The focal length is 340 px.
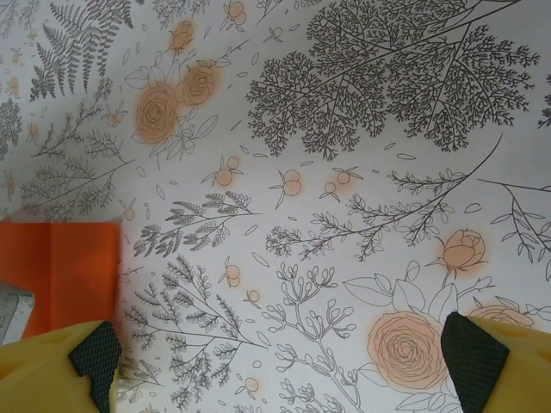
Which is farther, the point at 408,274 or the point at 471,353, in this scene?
the point at 408,274

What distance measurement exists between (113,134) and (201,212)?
0.348 ft

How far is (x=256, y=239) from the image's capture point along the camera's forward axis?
0.672 feet

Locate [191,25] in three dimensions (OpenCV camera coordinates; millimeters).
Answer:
(-59, -124, 229)

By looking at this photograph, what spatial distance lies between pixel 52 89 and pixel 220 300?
24.9 cm

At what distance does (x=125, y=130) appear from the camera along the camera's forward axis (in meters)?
0.26

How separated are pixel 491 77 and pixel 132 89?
23.4 centimetres

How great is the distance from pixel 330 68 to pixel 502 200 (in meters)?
0.11

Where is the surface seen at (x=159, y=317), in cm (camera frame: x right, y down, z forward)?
(-8.5, 8.0, 23.9)

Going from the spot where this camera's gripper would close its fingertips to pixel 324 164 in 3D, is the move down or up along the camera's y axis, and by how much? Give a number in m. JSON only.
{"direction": "up", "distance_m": 0.059}

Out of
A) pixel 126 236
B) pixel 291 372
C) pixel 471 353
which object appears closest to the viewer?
pixel 471 353

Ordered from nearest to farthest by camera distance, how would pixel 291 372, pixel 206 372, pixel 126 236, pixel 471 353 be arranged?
pixel 471 353 < pixel 291 372 < pixel 206 372 < pixel 126 236

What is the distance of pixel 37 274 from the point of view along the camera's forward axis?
0.954 ft

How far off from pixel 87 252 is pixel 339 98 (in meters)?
0.23

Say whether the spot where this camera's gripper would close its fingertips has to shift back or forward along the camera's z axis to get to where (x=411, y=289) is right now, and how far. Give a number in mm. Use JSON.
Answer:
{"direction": "forward", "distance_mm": 73}

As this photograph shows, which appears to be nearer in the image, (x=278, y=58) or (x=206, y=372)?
(x=278, y=58)

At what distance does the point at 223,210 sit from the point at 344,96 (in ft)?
0.33

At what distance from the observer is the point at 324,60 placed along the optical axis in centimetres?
18.7

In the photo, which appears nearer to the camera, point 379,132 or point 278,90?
point 379,132

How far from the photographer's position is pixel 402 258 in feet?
0.55

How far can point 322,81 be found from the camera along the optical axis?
0.19m

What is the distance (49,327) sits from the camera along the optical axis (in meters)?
0.29

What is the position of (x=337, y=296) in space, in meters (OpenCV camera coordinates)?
(0.032, 0.049, 0.183)

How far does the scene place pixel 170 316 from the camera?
0.23m

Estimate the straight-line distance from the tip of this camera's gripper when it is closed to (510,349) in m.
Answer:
0.05

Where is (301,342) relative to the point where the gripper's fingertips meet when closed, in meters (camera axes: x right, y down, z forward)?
(0.012, 0.042, 0.098)

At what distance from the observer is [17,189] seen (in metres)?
0.32
